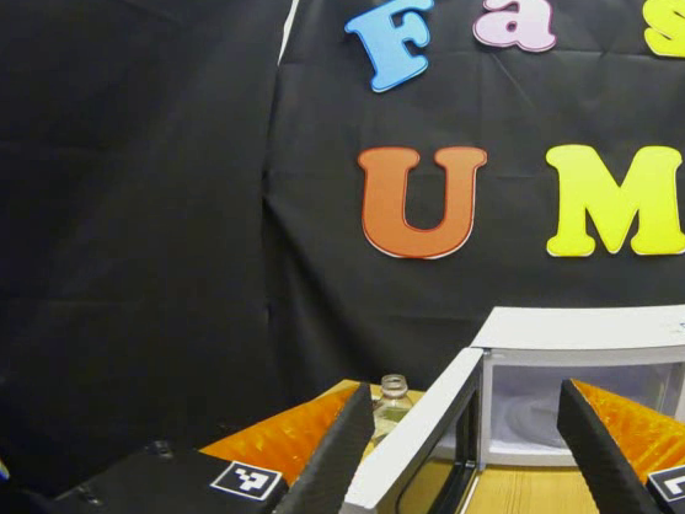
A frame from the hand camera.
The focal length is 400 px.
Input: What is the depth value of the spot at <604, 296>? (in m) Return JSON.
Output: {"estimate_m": 0.724}
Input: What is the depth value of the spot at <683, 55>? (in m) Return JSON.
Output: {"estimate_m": 0.583}
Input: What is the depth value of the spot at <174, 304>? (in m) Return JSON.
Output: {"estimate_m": 0.828}
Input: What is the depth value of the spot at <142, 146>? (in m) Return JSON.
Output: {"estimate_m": 0.748}
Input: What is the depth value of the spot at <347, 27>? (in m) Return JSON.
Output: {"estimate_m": 0.973}
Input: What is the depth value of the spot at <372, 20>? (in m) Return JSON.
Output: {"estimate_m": 0.948}
